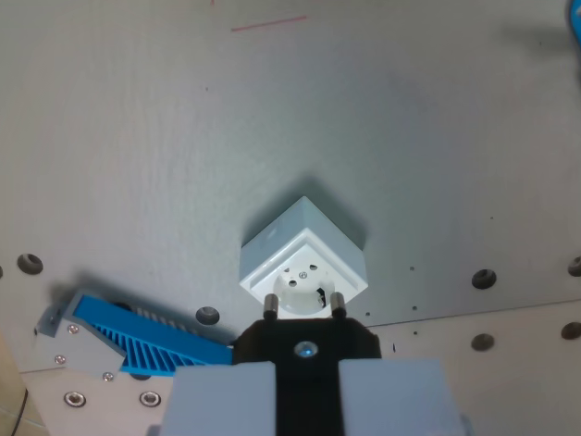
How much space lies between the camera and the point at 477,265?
410 mm

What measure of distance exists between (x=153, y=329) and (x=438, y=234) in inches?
8.29

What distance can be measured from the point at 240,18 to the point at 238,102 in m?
0.048

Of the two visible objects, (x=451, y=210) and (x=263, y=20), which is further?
(x=451, y=210)

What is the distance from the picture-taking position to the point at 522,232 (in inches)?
15.69

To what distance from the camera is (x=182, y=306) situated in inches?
16.72

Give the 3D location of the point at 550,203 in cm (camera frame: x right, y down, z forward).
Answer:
(17.4, -1.0, 38.8)

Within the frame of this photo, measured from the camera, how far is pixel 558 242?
0.403 meters

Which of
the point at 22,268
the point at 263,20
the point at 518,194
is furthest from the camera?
the point at 22,268

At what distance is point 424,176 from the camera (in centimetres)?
37.7

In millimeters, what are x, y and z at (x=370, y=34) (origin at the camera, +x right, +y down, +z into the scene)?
(46, -105, 334)

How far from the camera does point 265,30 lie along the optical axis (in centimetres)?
33.2

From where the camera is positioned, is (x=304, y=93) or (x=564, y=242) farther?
(x=564, y=242)

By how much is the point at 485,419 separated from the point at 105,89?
389 mm

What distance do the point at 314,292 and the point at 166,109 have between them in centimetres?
14.8

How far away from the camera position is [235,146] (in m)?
0.365

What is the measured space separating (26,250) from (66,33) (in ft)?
0.506

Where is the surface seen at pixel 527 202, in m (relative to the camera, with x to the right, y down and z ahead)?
(0.158, -0.010, 0.388)

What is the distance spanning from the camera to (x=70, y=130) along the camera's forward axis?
36.1 cm

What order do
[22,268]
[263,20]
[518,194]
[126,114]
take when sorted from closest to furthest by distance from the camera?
[263,20] → [126,114] → [518,194] → [22,268]

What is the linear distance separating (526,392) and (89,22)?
41.8cm

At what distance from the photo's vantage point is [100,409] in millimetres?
480
